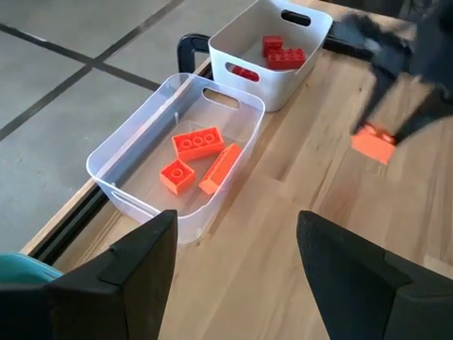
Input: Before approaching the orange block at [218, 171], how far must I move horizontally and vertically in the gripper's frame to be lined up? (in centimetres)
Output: left by 0.7 and down by 7.3
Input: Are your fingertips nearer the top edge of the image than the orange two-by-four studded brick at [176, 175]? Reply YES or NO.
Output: NO.
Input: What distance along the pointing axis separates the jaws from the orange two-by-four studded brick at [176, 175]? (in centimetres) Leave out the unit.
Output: 27.0
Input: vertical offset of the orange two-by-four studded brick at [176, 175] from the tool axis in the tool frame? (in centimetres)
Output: down by 8.1
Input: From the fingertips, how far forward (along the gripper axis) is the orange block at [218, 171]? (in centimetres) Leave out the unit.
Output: 26.2
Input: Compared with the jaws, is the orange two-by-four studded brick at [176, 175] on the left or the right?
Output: left
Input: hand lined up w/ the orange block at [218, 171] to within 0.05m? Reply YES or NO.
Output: NO.
